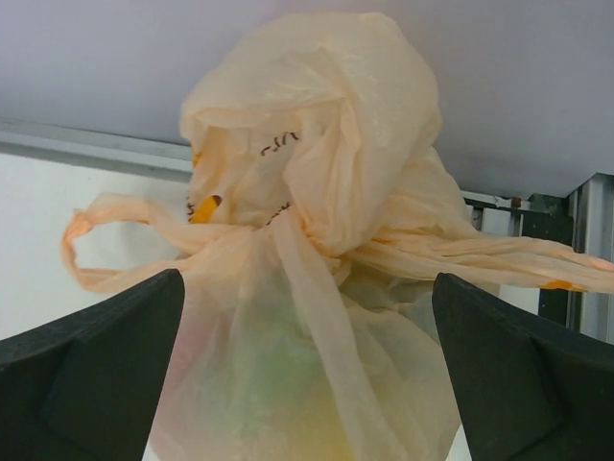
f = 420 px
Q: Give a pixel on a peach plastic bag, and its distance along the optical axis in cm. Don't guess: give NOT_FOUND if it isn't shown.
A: (324, 143), 19 centimeters
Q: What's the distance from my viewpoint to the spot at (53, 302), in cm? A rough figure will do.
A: I'd estimate 32 centimeters.
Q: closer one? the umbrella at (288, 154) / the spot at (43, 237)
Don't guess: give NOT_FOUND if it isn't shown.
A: NOT_FOUND
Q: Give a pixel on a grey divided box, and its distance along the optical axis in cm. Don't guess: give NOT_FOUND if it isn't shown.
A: NOT_FOUND
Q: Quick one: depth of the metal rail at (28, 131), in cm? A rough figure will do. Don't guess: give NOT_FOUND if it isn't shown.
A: The depth is 36 centimeters.
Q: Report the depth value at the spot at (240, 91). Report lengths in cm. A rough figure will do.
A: Around 19 centimeters.
